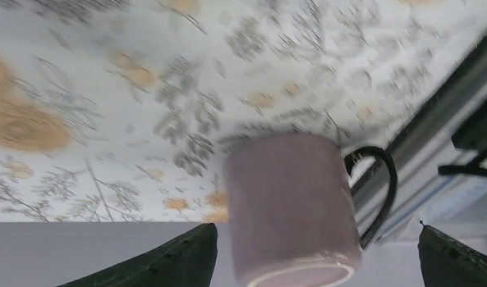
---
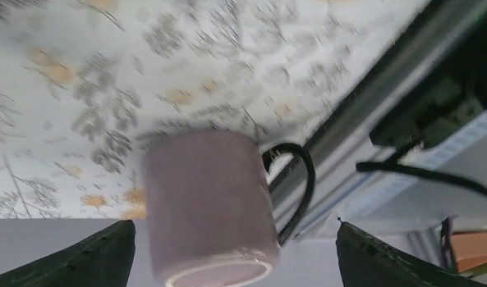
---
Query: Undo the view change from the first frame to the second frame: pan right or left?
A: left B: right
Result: A
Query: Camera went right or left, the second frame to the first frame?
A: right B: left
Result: B
